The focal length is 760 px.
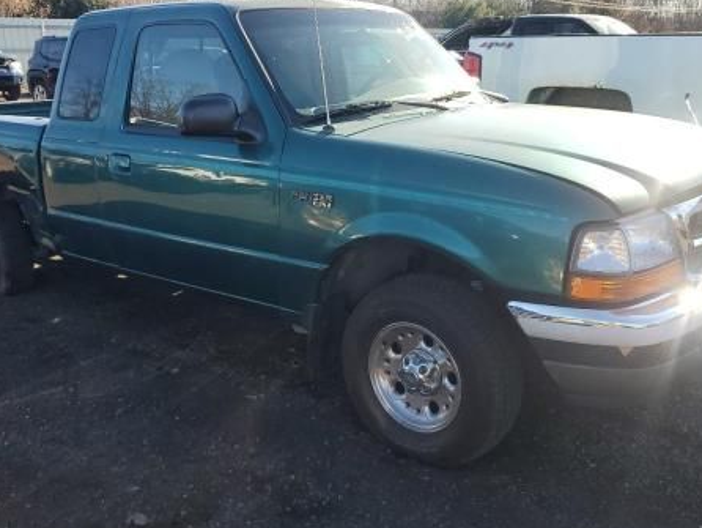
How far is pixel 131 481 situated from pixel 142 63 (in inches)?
87.8

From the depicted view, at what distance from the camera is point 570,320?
9.11ft

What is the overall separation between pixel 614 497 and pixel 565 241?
1093mm

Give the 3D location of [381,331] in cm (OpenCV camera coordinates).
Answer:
(13, 29, 330)

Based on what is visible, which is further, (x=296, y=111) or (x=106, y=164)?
(x=106, y=164)

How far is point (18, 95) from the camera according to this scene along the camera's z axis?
2124 cm

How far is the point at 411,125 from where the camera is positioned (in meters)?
3.56

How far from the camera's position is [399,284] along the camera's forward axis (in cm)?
321

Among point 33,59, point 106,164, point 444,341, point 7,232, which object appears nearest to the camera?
point 444,341

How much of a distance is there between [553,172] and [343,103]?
1243 mm

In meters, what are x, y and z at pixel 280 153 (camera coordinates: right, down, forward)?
(-0.32, -0.51, 3.49)

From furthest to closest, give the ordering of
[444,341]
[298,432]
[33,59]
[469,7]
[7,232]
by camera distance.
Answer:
[469,7] → [33,59] → [7,232] → [298,432] → [444,341]

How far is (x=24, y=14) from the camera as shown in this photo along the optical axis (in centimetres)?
3738

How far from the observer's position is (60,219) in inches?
189

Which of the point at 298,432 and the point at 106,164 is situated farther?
the point at 106,164

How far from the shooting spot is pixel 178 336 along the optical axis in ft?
15.7

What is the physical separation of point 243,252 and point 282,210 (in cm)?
38

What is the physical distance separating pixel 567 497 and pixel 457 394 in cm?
59

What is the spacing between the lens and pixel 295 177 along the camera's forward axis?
3443 millimetres

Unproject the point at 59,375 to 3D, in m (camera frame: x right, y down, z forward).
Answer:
(-1.64, 0.63, 4.29)

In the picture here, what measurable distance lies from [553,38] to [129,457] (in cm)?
493

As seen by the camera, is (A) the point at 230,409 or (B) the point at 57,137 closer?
(A) the point at 230,409

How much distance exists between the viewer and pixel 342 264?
137 inches
